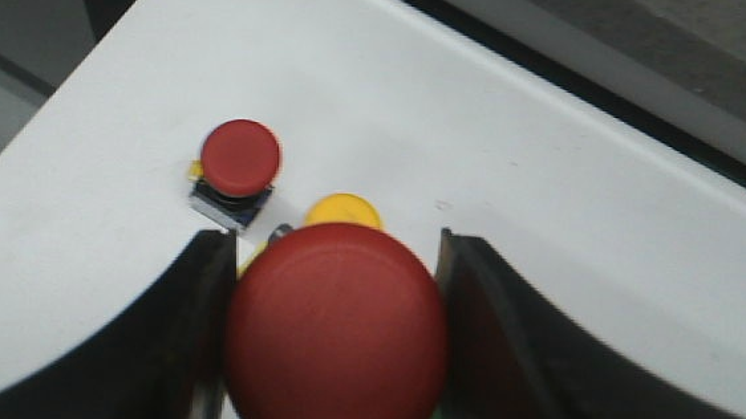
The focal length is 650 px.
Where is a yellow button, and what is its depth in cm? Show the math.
Location: (339, 208)
Endpoints: (313, 208), (376, 211)
Size in the image = sqrt((376 - 313)^2 + (211 - 208)^2) = 63 px
Actual size ≈ 3.0 cm
Depth = focal length * actual size / size in the image = 650 * 3.0 / 63 = 31.0 cm
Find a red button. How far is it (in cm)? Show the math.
Location: (335, 334)
Endpoints: (226, 346), (446, 346)
Size in the image = 446 - 226 = 220 px
Actual size ≈ 3.6 cm
Depth = focal length * actual size / size in the image = 650 * 3.6 / 220 = 10.6 cm
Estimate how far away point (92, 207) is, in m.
0.355
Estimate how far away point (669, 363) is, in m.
0.372
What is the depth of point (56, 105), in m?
0.374
